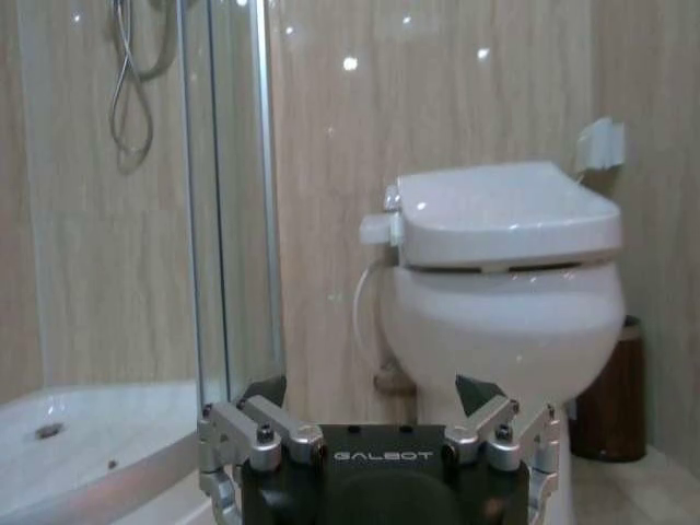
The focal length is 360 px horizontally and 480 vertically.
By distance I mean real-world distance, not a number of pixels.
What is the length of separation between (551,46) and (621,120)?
12.00 inches

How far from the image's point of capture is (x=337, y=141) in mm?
1236

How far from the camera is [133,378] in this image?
1254 millimetres

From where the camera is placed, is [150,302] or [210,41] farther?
[150,302]

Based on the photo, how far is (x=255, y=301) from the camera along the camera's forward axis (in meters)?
1.234

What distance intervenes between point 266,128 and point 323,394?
712 mm

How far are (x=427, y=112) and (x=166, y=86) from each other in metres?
0.914

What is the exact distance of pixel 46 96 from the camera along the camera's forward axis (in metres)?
1.260

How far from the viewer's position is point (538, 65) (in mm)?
1209

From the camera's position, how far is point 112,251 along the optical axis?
1256 millimetres

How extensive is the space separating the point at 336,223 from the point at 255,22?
583 mm

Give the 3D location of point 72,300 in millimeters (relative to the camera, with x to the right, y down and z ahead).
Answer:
(-1004, 92, 1258)

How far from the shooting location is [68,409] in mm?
1158

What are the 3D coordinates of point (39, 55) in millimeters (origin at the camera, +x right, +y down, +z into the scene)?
(-1116, -557, 1260)

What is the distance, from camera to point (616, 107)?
42.43 inches

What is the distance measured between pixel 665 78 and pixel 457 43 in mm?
579

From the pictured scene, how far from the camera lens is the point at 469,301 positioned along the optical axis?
0.563m

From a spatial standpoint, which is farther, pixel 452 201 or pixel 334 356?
pixel 334 356

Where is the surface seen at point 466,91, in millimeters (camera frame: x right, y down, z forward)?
(380, -447, 1221)

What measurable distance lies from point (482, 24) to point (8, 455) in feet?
5.634
